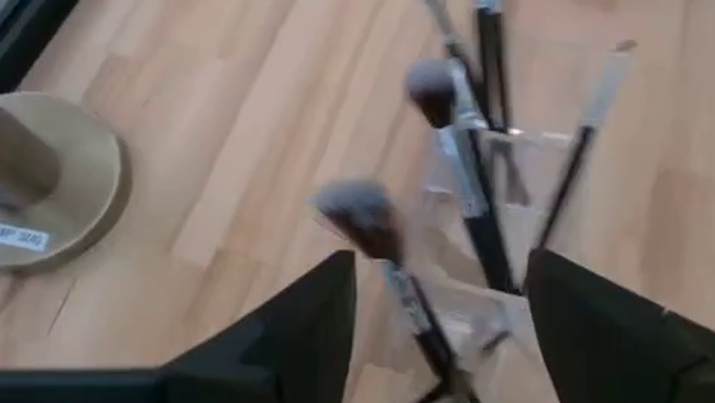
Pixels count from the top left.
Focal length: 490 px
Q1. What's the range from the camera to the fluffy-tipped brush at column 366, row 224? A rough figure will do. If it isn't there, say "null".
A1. 15 cm

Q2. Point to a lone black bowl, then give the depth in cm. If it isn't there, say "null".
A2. null

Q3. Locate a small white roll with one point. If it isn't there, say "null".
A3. null

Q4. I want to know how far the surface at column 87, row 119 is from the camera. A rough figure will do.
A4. 28 cm

